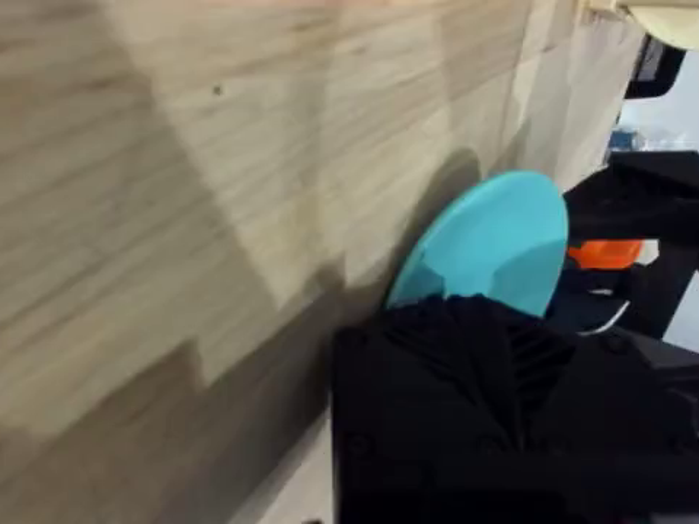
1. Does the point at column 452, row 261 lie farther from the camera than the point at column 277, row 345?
Yes
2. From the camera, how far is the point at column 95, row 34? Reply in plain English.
6.4 cm, roughly.
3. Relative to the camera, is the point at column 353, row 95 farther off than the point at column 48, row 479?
Yes
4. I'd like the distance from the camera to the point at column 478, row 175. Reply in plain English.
25.3 cm or so.
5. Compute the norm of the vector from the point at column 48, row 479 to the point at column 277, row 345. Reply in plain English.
The distance is about 6.1 cm.
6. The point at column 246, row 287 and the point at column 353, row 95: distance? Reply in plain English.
About 5.2 cm, straight-line.
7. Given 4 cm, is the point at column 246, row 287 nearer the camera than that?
No
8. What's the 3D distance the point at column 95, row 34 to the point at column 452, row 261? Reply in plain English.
Close to 17.0 cm.
